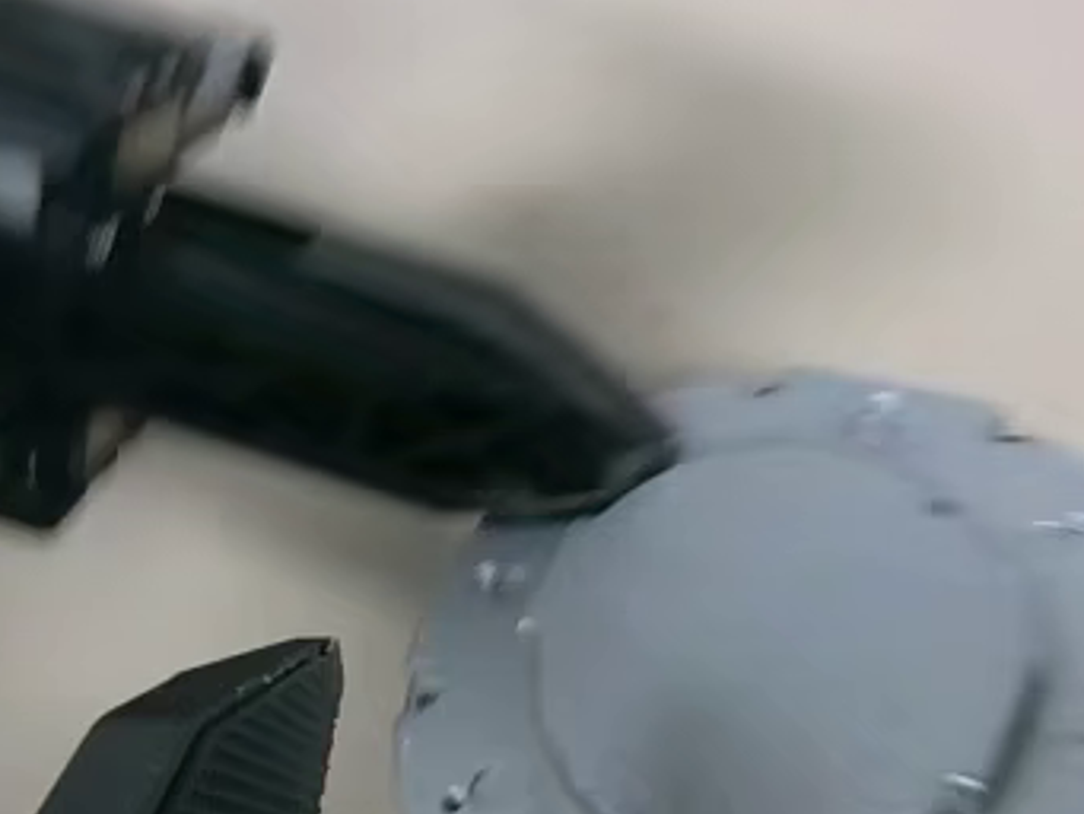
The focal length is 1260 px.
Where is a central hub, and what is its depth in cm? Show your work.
Location: (786, 650)
Endpoints: (562, 770), (1002, 555)
Span in pixels = sqrt((1002 - 562)**2 + (770 - 555)**2) = 490 px
Actual span ~ 5.7 cm
Distance = focal length * actual span / span in pixels = 1260 * 5.7 / 490 = 14.7 cm
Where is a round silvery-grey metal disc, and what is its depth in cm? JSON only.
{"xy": [799, 761], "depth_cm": 13.9}
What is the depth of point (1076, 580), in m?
0.15
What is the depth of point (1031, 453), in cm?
15.9
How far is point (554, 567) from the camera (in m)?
0.16
